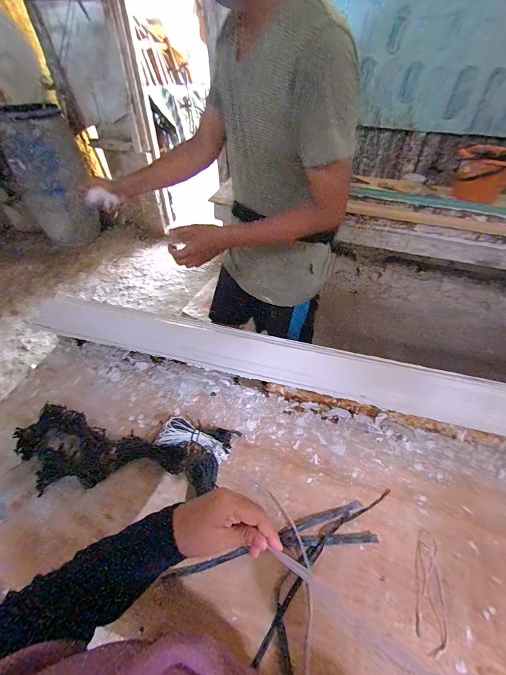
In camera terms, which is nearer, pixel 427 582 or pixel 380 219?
pixel 427 582

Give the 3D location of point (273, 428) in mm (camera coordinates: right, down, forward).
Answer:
(41, 189, 643)

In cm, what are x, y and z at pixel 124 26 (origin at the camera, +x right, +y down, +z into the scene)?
(-72.3, -174.5, 174.6)

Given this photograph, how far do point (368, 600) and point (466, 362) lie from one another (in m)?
1.990

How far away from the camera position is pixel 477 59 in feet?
4.760

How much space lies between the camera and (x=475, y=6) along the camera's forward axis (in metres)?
1.336

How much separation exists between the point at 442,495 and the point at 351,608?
248mm

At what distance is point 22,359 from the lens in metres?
1.646

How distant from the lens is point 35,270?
2026mm

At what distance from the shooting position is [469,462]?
595 millimetres

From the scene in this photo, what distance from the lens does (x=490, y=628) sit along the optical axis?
43.5 centimetres

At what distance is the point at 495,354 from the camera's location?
190.9cm

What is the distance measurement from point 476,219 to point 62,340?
153.2cm

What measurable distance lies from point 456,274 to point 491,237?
0.924 metres

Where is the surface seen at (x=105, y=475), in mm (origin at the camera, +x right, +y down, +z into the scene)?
(-267, 249, 563)

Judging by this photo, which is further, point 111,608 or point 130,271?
point 130,271

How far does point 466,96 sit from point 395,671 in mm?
2188

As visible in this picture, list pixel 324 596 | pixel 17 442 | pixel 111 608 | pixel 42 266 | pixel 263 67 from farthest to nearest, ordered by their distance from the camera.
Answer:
pixel 42 266 > pixel 263 67 > pixel 17 442 > pixel 324 596 > pixel 111 608

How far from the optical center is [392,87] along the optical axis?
1.570 meters

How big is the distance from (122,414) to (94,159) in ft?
8.018

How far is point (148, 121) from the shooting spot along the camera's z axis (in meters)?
2.118

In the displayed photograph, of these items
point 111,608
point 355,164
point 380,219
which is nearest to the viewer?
point 111,608

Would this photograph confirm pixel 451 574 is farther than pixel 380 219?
No
